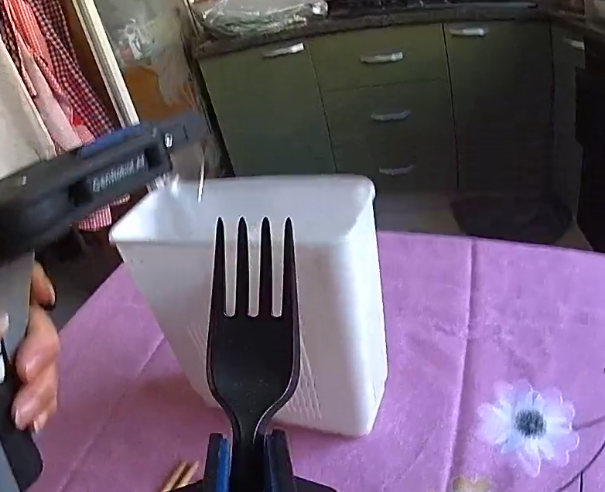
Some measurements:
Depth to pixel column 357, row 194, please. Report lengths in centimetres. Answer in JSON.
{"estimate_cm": 24.8}
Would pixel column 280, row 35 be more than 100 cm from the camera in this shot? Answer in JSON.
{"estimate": true}
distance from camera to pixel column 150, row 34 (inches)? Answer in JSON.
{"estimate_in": 54.3}
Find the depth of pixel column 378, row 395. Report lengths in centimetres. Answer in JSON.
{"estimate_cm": 29.9}
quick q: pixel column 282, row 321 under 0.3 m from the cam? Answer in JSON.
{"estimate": true}
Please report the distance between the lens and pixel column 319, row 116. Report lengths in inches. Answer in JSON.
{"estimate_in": 68.4}
